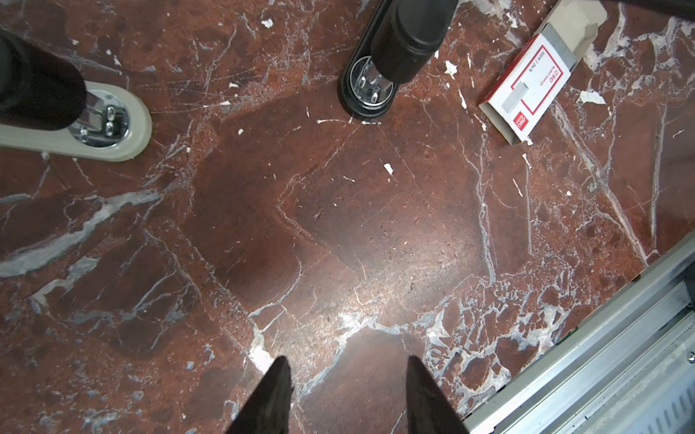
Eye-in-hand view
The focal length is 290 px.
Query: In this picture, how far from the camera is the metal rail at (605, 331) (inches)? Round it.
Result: 10 inches
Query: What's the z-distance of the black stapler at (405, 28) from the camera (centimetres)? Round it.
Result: 12 centimetres
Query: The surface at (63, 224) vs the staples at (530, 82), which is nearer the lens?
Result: The surface at (63, 224)
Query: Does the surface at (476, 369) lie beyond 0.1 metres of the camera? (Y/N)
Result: Y
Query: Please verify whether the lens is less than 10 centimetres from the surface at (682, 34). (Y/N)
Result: N
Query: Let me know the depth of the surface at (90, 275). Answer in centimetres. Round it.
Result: 16 centimetres
